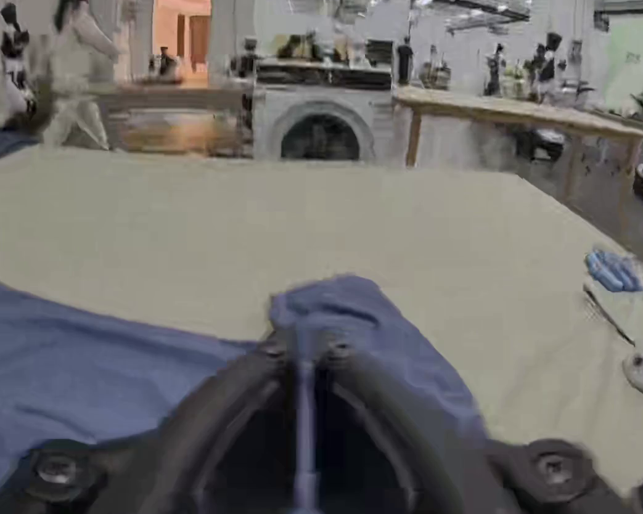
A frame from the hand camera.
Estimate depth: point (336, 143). 1478 millimetres.
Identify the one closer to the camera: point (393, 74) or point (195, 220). Point (195, 220).
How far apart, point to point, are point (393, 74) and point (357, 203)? 838 millimetres.
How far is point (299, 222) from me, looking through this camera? 671 millimetres.
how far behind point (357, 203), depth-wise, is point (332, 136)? 683 millimetres.
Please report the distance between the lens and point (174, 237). 572 millimetres.
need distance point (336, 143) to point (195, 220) 995 millimetres.
